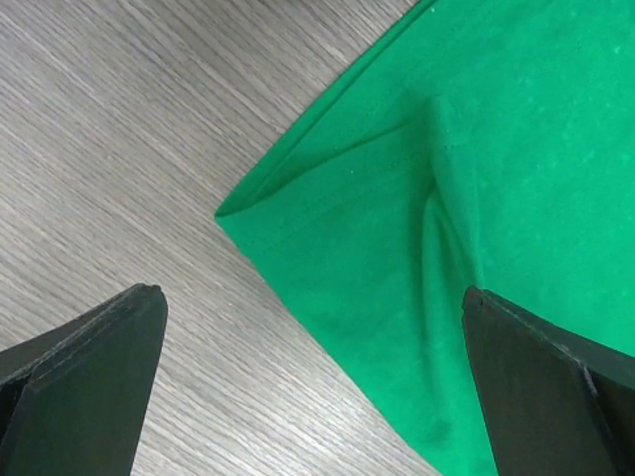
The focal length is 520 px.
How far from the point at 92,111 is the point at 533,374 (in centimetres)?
17.8

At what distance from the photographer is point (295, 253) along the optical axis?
0.218 m

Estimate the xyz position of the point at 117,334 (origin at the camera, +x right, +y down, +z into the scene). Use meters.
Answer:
(-0.045, 0.022, 0.116)

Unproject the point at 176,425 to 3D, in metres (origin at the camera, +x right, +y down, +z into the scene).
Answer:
(-0.060, 0.080, 0.220)

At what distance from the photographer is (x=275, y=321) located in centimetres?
22.2

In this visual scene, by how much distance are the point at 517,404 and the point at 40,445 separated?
9.3 centimetres

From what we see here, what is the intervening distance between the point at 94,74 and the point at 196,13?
4.6 cm

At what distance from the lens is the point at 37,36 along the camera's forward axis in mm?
192

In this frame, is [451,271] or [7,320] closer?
[7,320]

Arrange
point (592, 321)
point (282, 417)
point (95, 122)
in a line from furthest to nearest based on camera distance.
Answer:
point (592, 321) > point (282, 417) > point (95, 122)

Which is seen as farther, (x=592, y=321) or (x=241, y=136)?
(x=592, y=321)

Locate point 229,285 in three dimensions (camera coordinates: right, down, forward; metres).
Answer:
(-0.037, 0.020, 0.217)

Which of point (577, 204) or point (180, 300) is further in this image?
point (577, 204)

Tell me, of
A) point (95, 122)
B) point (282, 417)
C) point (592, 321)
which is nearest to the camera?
point (95, 122)

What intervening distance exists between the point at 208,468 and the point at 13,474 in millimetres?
161

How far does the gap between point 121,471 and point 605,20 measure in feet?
0.840

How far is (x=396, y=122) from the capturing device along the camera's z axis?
21.9cm

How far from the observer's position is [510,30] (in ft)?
0.731

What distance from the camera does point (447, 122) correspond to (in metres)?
0.223

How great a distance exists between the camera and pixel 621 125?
0.780 ft

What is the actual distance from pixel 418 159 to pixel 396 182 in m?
0.014

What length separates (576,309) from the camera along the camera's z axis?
24.6 centimetres

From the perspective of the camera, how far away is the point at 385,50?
21.5cm
